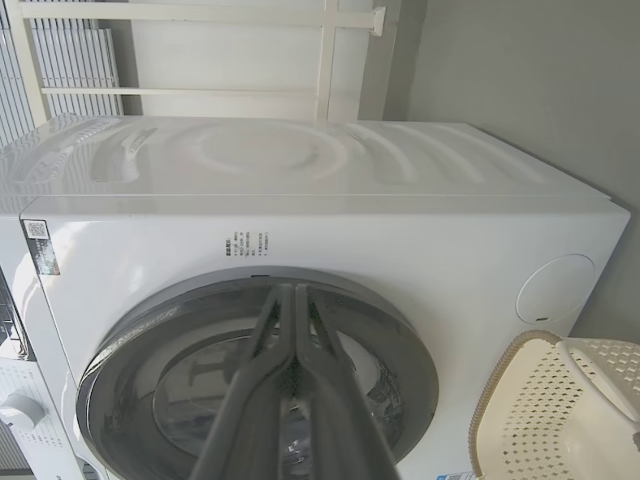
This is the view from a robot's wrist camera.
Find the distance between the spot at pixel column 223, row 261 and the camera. About 433 millimetres from the camera.
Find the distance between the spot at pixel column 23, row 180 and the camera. About 453 millimetres from the camera.
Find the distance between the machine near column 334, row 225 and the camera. About 442 millimetres from the camera.
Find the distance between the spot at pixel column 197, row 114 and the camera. About 1288 millimetres from the camera.
